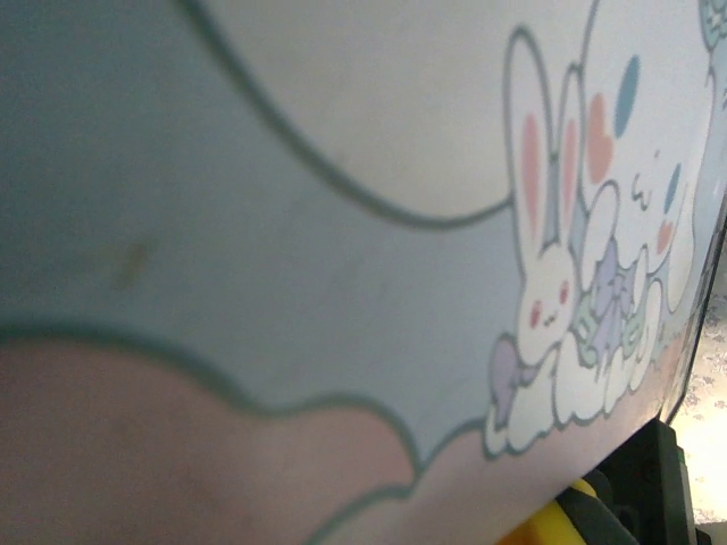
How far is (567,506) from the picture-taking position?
5.7cm

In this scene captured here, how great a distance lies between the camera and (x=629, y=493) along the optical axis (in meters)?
0.133

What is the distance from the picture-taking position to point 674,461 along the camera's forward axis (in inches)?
5.35

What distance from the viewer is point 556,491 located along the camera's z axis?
0.058 metres

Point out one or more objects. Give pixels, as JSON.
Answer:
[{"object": "pastel cartoon tin", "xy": [341, 227]}]

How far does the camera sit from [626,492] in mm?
133

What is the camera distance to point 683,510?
13.0cm

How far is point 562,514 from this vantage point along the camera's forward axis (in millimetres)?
55
